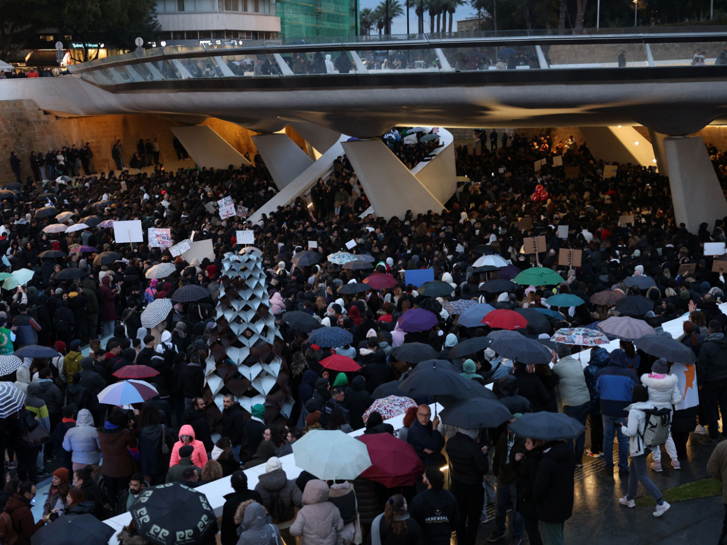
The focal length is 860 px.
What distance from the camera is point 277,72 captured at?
24314 millimetres

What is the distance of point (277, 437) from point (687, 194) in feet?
55.4

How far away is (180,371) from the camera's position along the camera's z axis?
10.8 metres

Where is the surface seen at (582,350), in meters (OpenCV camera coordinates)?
(2.76, 0.99, 10.91)

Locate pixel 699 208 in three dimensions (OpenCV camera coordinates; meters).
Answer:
(8.55, -1.62, 22.04)

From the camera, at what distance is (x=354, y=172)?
92.5 feet

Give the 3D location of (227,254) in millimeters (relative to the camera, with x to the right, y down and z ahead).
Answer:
(-1679, -223, 10585)

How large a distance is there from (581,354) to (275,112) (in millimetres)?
18686

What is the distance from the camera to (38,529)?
6.67 m

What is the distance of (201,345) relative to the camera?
11216 mm

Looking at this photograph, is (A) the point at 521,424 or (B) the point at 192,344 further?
(B) the point at 192,344

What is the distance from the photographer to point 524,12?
73.9 feet

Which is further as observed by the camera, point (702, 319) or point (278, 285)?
point (278, 285)

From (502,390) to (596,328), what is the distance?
3.32 metres

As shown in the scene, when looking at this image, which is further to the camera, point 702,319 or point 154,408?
point 702,319

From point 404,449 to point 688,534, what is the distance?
278 centimetres

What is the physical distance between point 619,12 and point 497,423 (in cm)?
1692

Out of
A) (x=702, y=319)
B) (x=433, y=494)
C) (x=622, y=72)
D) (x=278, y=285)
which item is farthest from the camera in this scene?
(x=622, y=72)

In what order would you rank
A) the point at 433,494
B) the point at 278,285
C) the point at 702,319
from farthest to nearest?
the point at 278,285 → the point at 702,319 → the point at 433,494

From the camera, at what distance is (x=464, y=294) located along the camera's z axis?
1434cm

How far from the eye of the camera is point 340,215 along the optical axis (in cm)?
2479

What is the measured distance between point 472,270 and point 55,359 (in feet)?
24.4

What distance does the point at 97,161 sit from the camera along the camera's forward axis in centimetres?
4103
